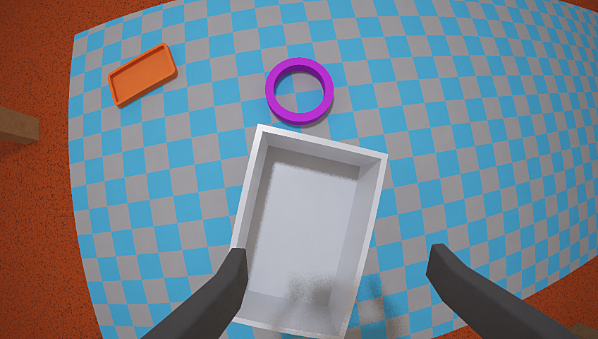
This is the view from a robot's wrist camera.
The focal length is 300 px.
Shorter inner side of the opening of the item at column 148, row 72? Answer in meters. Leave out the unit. 0.056
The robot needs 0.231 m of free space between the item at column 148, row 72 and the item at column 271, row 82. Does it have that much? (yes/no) no
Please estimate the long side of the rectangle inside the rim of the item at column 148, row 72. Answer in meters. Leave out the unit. 0.110
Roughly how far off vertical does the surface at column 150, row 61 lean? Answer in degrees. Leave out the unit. 90
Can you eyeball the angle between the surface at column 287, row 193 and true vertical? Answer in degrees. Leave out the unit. 90
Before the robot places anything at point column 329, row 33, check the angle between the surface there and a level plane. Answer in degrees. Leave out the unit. 0
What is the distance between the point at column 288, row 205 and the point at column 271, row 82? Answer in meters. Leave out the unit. 0.180
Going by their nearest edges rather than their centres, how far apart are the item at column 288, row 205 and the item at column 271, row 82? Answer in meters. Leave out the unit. 0.032
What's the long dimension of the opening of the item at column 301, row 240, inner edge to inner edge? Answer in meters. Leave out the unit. 0.216
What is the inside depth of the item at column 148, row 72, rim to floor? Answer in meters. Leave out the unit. 0.010
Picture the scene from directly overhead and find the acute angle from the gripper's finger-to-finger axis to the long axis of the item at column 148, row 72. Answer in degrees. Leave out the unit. 25
